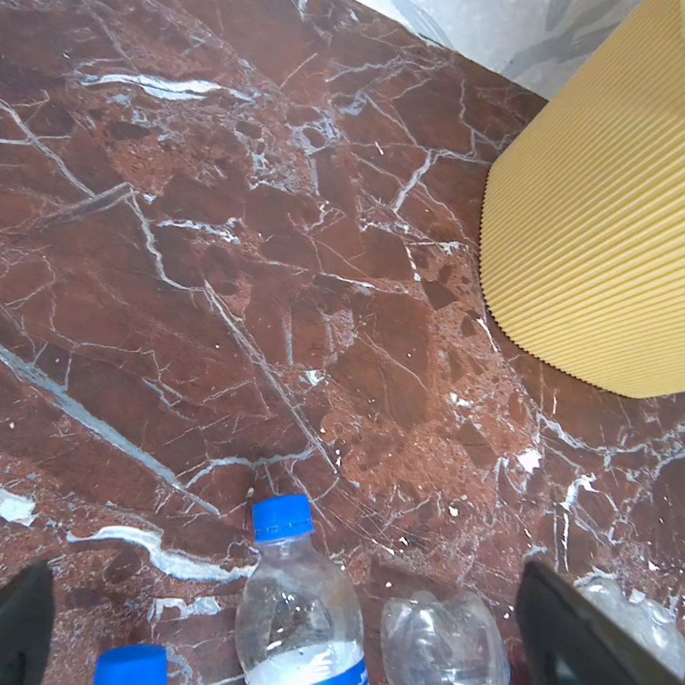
From what the wrist cam shows, up or down to be dead-on the blue-capped bottle near column 297, row 626?
Down
How far ahead along the tool axis is the blue-capped bottle near column 297, row 626 from the TCP? (in mm)
Approx. 69 millimetres
Sideways, where's the blue-capped bottle near column 297, row 626 compared to the fingertips? (in mm)
Right: 8 millimetres
